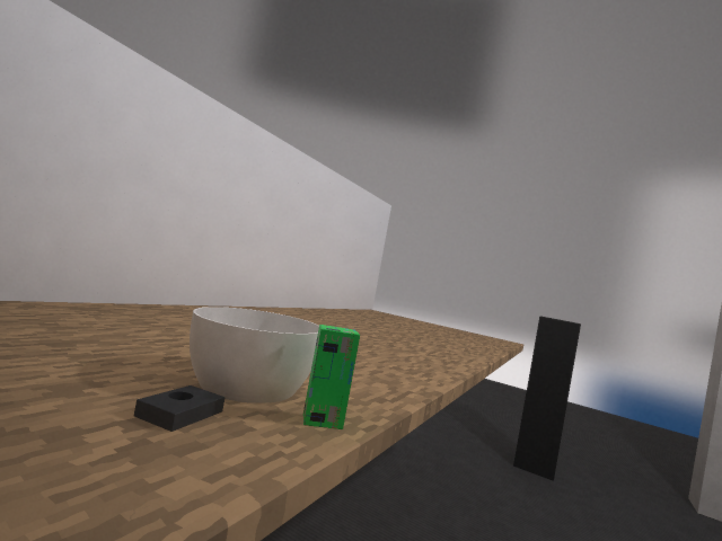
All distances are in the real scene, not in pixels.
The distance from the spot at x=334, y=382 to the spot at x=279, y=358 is 69 mm.
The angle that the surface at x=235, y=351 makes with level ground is 85 deg.
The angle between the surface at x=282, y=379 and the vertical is 18 deg.
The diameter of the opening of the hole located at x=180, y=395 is 23 mm.
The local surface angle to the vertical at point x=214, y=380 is 24 deg.
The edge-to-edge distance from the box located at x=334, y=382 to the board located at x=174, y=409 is 84 mm.
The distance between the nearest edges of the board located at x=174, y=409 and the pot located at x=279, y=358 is 19 mm.
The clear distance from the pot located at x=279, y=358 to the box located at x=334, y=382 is 19 mm.
